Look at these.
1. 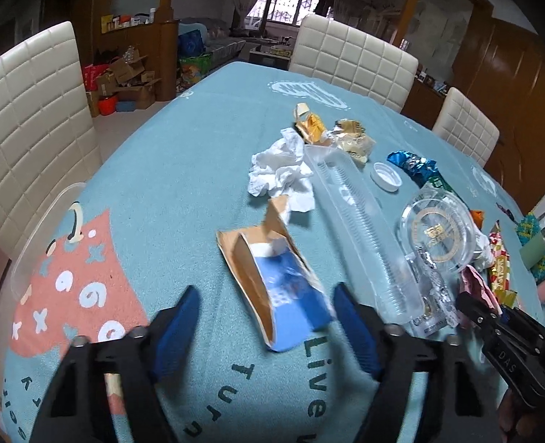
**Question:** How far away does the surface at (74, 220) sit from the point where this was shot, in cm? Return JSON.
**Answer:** {"result_cm": 12.6}

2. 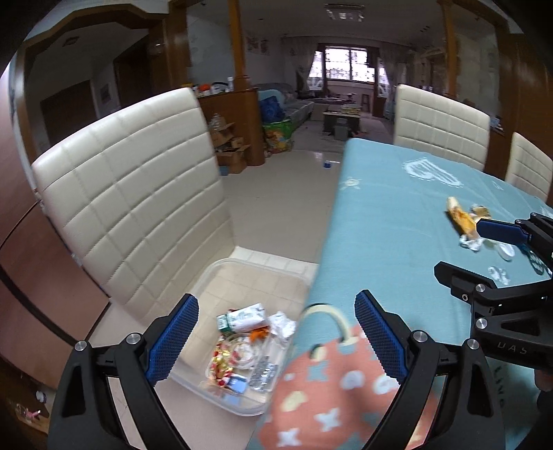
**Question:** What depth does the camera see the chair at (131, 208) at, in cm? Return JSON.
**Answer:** {"result_cm": 32.4}

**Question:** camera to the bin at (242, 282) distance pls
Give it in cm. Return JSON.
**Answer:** {"result_cm": 49.2}

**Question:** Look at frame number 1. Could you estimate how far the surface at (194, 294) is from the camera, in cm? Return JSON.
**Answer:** {"result_cm": 10.4}

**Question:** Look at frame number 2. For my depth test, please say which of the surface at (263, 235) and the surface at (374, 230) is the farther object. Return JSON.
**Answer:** {"result": "surface at (263, 235)"}

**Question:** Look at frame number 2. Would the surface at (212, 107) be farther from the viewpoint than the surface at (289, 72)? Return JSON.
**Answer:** {"result": false}

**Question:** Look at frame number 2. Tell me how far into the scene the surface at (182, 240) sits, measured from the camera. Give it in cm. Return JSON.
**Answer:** {"result_cm": 46.0}

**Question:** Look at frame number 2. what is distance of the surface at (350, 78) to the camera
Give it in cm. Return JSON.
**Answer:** {"result_cm": 418.9}

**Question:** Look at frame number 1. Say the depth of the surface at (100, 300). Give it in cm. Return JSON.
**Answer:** {"result_cm": 10.0}

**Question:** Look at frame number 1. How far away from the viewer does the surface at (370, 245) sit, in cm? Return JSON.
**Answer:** {"result_cm": 17.5}

